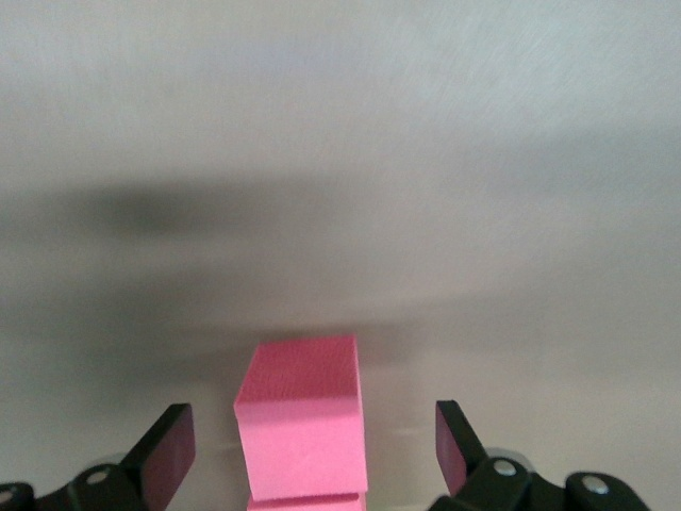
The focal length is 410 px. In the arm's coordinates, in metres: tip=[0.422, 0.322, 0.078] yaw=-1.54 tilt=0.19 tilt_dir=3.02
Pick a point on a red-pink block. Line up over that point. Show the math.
Red-pink block: at (299, 399)
Spot straight below the gripper: (326, 317)
Error right in the image: about -0.009 m
Error up in the image: about -0.016 m
Image right, in the arm's axes = (cos(yaw), sin(yaw)) = (cos(-1.54), sin(-1.54)) = (0.031, -1.000)
Image up, in the arm's axes = (-sin(yaw), cos(yaw)) = (1.000, 0.031)
Move = error right * image right + error up * image up = -0.009 * (0.031, -1.000) + (-0.016) * (1.000, 0.031) = (-0.016, 0.009) m
Target = tip + move = (0.422, 0.322) + (-0.016, 0.009) = (0.406, 0.331) m
Length of the move = sqrt((-0.016)^2 + 0.009^2) = 0.018 m
Already lined up (within 0.02 m)? 0.018 < 0.02, so yes
